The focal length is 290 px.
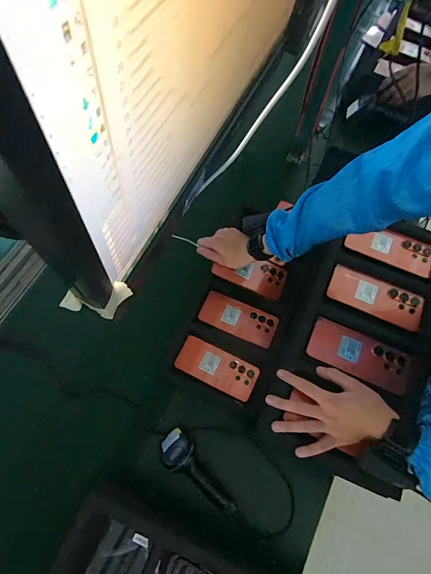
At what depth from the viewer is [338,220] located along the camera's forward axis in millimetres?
440

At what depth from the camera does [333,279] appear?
22.42 inches

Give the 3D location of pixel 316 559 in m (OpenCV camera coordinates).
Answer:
(0.428, 1.165, 1.164)

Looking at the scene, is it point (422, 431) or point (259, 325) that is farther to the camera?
point (259, 325)

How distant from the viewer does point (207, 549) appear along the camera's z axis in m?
0.424

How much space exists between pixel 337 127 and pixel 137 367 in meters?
0.881

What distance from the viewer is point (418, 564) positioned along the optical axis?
1118 millimetres

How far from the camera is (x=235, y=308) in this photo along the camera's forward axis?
675 millimetres

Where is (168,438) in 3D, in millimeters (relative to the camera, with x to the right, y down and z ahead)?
(-91, 297, 540)

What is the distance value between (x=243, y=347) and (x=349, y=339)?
211 mm

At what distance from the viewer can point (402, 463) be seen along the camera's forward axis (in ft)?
1.290

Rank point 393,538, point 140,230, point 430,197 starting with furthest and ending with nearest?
point 393,538 → point 430,197 → point 140,230

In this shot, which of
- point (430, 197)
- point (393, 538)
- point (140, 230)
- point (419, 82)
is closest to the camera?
point (140, 230)

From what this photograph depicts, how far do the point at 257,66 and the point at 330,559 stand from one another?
5.531 ft

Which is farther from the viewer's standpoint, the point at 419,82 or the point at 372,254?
the point at 419,82

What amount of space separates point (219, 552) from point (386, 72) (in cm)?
117.7

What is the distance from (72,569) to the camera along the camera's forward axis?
39.4cm

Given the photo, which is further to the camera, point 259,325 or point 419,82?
point 419,82

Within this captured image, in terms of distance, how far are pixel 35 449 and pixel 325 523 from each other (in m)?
1.388

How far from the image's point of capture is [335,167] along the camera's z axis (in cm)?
88.4

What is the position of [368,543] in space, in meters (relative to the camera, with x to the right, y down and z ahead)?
(0.658, 1.113, 1.195)

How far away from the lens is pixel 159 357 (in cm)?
60.6

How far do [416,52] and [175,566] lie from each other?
1.397 m
